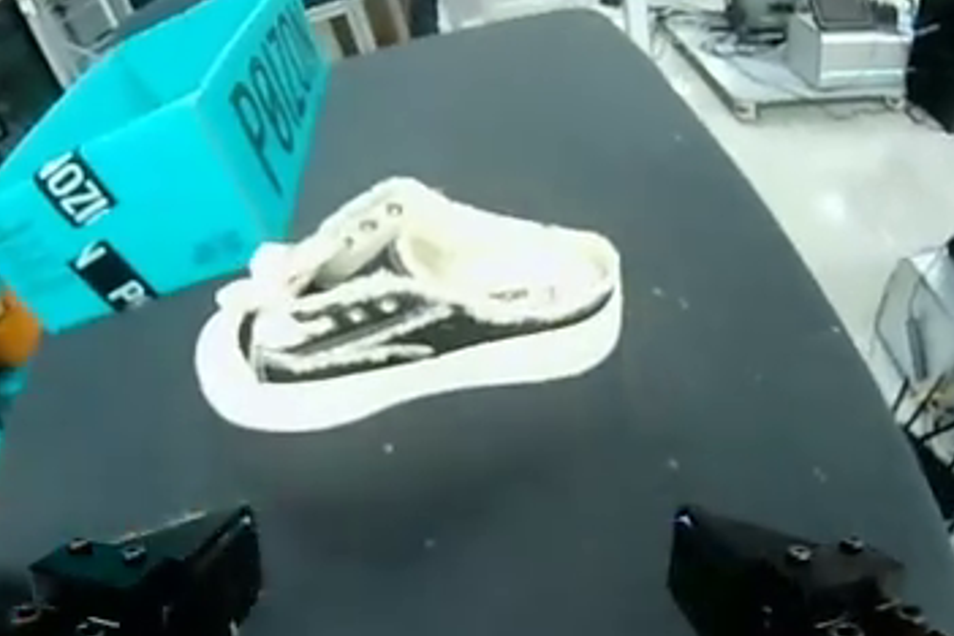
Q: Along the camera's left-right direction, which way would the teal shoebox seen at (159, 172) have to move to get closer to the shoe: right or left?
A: right
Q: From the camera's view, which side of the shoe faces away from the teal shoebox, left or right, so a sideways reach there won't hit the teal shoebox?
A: right
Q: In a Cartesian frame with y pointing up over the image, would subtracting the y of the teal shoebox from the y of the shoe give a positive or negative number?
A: negative
